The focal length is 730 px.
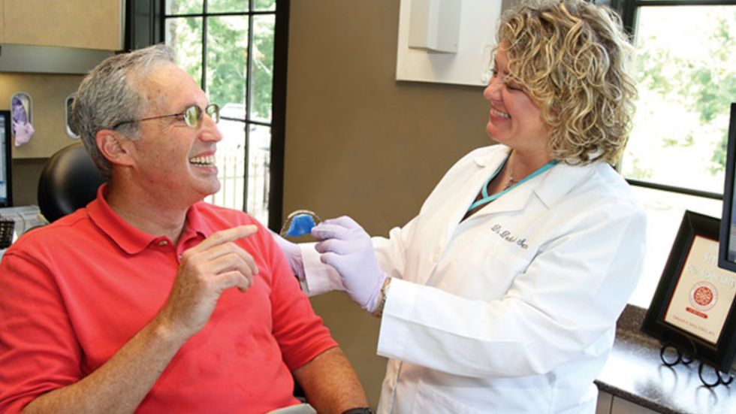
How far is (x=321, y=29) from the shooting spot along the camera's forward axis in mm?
2721

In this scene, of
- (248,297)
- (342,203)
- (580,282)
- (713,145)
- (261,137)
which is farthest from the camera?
(261,137)

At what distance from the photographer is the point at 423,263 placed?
1579 mm

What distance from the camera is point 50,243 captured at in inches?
53.9

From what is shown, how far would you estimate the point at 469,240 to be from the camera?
4.93 ft

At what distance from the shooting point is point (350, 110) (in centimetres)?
265

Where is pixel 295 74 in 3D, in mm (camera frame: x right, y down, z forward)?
(-280, -513, 2838)

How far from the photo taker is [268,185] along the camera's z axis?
3215mm

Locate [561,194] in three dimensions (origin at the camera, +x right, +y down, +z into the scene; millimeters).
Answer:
(377, -23, 1433)

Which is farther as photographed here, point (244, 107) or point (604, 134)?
point (244, 107)

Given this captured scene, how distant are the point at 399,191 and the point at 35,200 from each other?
221cm

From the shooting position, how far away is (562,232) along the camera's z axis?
4.46 feet

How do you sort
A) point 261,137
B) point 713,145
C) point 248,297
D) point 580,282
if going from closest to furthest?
point 580,282 < point 248,297 < point 713,145 < point 261,137

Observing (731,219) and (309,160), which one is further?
(309,160)

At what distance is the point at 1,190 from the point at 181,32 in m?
1.12

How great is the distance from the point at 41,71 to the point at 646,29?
2672mm

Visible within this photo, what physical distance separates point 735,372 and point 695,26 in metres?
0.95

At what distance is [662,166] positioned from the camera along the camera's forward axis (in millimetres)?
2148

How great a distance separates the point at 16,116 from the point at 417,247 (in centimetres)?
267

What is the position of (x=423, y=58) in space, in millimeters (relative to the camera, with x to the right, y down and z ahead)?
(179, -475, 2348)

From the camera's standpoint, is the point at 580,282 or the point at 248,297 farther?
the point at 248,297

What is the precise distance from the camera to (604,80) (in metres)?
1.37

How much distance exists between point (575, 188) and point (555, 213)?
2.8 inches
